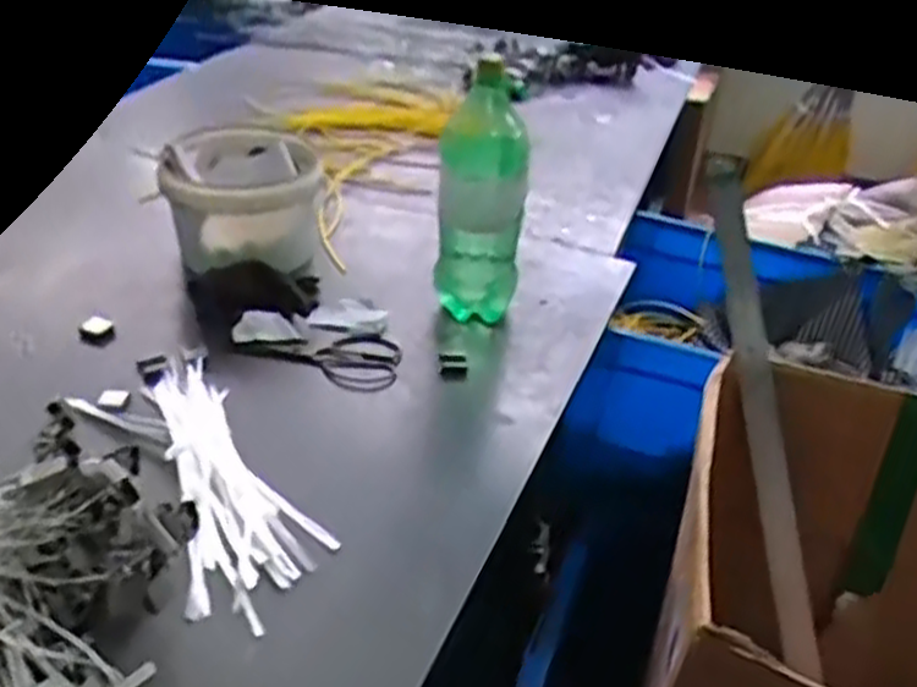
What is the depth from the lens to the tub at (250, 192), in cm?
114.6
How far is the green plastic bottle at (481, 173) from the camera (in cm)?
102.8
